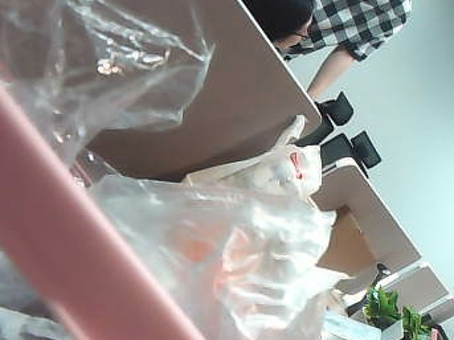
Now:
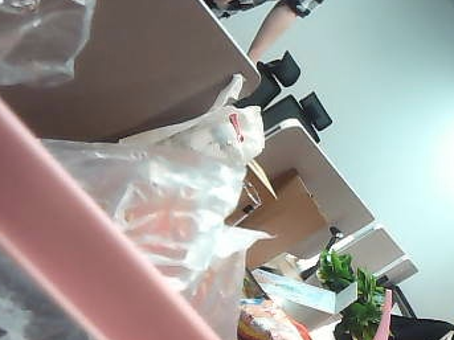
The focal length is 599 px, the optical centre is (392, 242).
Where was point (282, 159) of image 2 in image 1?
[336, 196]
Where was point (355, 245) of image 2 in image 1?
[401, 282]
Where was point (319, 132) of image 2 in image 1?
[368, 170]
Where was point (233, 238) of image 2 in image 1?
[317, 279]
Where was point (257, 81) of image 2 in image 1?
[318, 122]
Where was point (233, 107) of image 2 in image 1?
[294, 146]
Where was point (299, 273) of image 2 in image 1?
[345, 308]
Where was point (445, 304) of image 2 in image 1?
out of view
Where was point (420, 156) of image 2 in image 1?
out of view
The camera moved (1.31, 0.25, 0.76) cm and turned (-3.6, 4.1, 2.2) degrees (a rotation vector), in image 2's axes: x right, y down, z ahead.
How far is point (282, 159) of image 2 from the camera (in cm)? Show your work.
Match in image 1: (336, 196)
Lens distortion: small
Corrected for the turn = (336, 196) rotated by (3.6, -4.1, -2.2) degrees = (289, 160)
Disparity in x = 289 - 282 = 7 px, too small to triangulate
Depth ≈ 130.1 cm
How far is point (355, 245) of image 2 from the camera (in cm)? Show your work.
Match in image 1: (401, 282)
Lens distortion: small
Corrected for the turn = (401, 282) rotated by (3.6, -4.1, -2.2) degrees = (359, 245)
Disparity in x = 359 - 355 = 4 px, too small to triangulate
Depth ≈ 255.9 cm
